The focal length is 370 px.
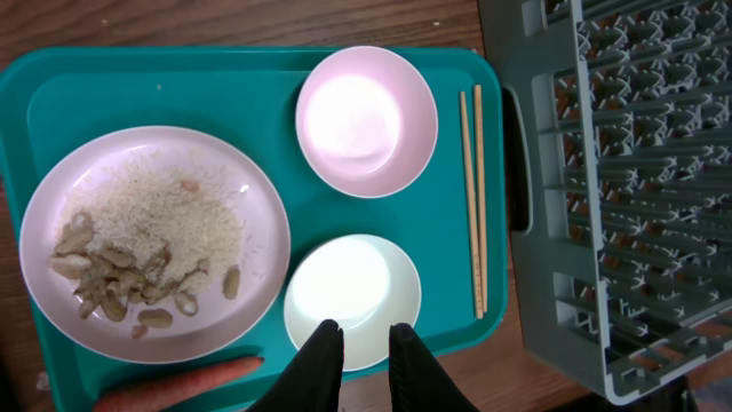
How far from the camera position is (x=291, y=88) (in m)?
0.321

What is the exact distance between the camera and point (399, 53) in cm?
33.4

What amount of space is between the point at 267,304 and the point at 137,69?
21.1cm

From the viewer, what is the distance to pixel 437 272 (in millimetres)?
387

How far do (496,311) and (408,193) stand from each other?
164 mm

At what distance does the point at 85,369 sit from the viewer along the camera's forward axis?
0.293 meters

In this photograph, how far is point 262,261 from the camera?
32.4cm

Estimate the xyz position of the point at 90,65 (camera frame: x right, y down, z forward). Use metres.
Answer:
(-0.202, -0.103, 0.269)

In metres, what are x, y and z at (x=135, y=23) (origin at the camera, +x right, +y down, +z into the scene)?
(-0.177, -0.140, 0.282)

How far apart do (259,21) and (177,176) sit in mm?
145

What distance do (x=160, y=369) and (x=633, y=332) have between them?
44.1 centimetres

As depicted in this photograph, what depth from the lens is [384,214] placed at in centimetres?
36.0

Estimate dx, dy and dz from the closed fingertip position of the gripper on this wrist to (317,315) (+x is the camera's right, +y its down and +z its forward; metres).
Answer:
(-0.044, 0.065, 0.245)

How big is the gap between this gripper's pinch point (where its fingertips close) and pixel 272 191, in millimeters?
228

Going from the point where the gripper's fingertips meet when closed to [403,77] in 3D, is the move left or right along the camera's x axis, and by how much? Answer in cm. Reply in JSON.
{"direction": "right", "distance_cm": 3.2}

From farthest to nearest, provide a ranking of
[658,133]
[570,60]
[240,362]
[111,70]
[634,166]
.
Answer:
[658,133], [634,166], [240,362], [570,60], [111,70]

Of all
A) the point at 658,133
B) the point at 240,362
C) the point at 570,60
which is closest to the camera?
the point at 570,60

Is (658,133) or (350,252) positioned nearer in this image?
(350,252)

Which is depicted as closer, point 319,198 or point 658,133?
point 319,198

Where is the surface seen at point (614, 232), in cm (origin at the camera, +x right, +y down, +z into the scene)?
(30.1, 3.2, 44.8)

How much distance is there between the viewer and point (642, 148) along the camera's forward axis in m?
0.425

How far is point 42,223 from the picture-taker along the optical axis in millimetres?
264

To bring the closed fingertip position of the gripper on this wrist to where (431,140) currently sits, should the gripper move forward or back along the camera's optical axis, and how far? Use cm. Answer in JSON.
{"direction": "forward", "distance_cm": 22.2}

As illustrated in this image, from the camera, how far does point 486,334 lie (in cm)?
39.5

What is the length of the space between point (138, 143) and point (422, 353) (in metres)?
0.287

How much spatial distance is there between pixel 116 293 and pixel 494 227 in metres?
0.349
